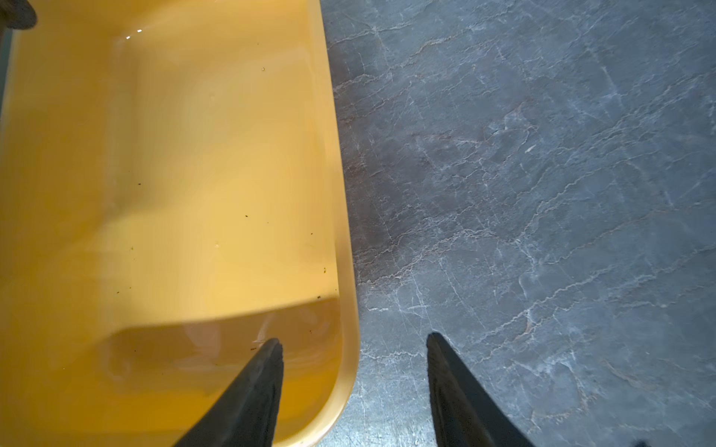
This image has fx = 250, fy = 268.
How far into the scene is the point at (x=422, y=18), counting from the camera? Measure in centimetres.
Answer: Approx. 21.9 cm
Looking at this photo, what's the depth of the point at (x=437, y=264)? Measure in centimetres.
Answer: Approx. 18.4 cm
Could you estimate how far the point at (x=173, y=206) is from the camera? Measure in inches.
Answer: Approx. 9.0 in
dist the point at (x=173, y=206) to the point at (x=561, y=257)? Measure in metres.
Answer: Approx. 0.313 m
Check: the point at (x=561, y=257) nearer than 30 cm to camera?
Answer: Yes
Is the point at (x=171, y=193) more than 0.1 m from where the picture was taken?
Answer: Yes
